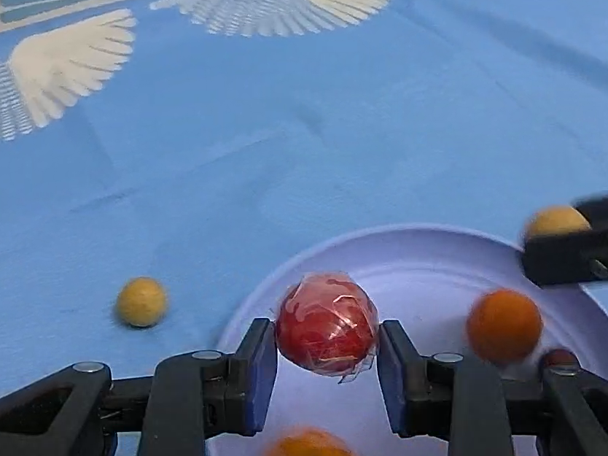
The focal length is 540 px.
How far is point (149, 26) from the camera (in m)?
0.482
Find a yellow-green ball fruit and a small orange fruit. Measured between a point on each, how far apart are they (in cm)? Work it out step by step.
Yellow-green ball fruit: at (141, 304), depth ≈ 26.5 cm
Small orange fruit: at (505, 324), depth ≈ 24.0 cm
Difference in the image plane ≈ 17.9 cm
Depth difference = 26.5 - 24.0 = 2.5 cm
Straight-line distance = √(difference in the image plane² + depth difference²) = √(17.9² + 2.5²) = 18.1 cm
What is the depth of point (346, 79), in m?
0.441
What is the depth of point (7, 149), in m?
0.363
